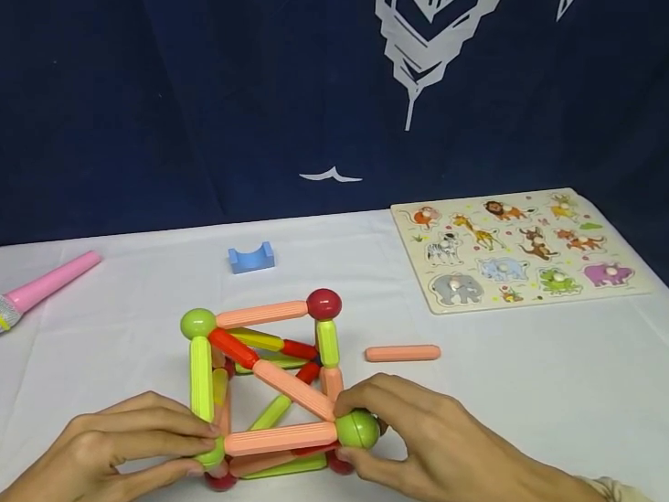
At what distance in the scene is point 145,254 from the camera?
61.8cm

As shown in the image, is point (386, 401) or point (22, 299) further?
point (22, 299)

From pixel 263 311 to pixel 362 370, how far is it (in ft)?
0.58

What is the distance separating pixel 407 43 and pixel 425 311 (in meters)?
0.35

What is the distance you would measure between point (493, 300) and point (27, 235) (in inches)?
26.51

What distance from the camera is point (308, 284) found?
601 mm

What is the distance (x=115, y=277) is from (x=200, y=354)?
0.30 m

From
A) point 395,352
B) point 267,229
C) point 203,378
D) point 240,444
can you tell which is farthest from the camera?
point 267,229

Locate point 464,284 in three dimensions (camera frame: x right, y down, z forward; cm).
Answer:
(17.3, 5.1, 60.7)

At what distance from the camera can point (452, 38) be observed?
48.2cm

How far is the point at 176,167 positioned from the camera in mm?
555

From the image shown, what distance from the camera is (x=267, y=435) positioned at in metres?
0.33

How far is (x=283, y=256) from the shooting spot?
0.63 meters

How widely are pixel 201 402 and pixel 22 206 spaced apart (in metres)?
0.44

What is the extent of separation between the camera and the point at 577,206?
2.372 feet

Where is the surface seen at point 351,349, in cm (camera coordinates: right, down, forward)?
(1.9, 13.3, 53.5)

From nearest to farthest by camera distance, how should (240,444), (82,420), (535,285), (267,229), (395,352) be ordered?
1. (82,420)
2. (240,444)
3. (395,352)
4. (535,285)
5. (267,229)

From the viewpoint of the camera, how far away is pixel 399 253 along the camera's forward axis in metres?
0.65

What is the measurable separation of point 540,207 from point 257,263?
0.45m

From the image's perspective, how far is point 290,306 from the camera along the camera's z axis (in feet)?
1.34

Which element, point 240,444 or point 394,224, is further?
point 394,224

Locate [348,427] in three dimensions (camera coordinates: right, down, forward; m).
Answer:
(0.010, 0.149, 0.333)

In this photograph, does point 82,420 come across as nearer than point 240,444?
Yes
